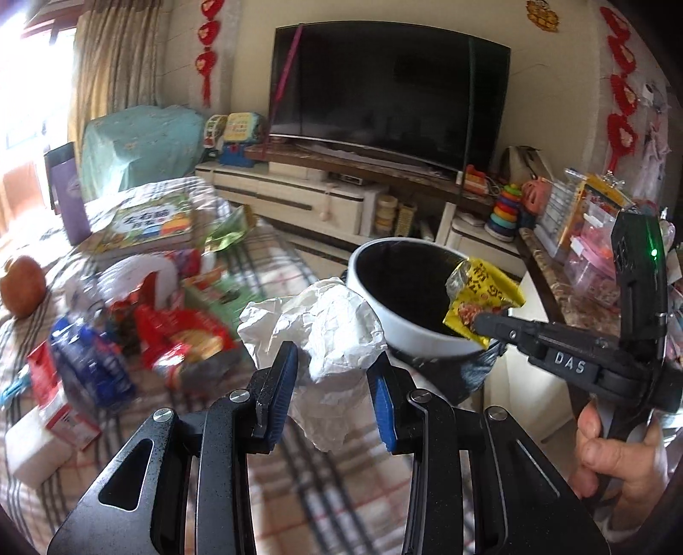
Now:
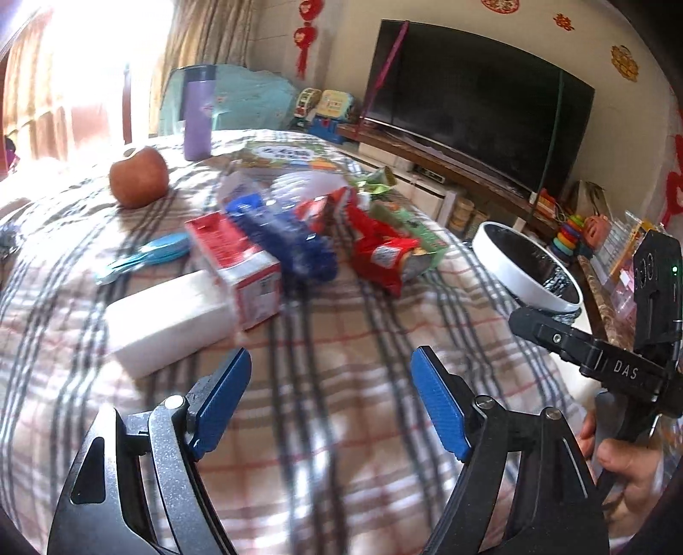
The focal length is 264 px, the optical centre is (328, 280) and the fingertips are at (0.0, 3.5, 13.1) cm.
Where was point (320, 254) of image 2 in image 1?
[104, 381]
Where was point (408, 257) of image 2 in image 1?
[183, 368]
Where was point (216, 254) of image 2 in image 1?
[38, 393]
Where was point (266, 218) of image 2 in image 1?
[66, 348]
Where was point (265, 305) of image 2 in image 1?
[82, 431]
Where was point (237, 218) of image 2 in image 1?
[53, 348]
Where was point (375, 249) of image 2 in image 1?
[156, 362]
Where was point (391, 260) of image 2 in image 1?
[165, 377]
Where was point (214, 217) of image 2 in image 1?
[42, 349]
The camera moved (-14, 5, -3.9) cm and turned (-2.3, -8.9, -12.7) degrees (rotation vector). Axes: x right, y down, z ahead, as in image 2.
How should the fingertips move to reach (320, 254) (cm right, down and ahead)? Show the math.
Same point in image 1: (104, 381)
Lens distortion: too large to triangulate
Estimated depth ≈ 18.9 cm
Right of the camera = (x − centre x) × depth / focal length = (320 − 328) × 18.9 / 264 = -0.6 cm
Down from the camera = (y − centre y) × depth / focal length = (254 − 280) × 18.9 / 264 = -1.9 cm
Offset = (right, down, depth) − fingertips = (-0.6, -1.9, 18.9) − (0.0, 3.5, 13.1) = (-0.6, -5.4, 5.8) cm
Between the fingers? no
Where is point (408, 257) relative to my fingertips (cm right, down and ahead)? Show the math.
Same point in image 1: (183, 368)
Lens distortion: too large to triangulate
Estimated depth ≈ 19.2 cm
Right of the camera ≈ 6.0 cm
Down from the camera ≈ -1.8 cm
Offset = (right, down, depth) − fingertips = (6.0, -1.8, 19.2) − (0.0, 3.5, 13.1) = (6.0, -5.3, 6.1) cm
Between the fingers? no
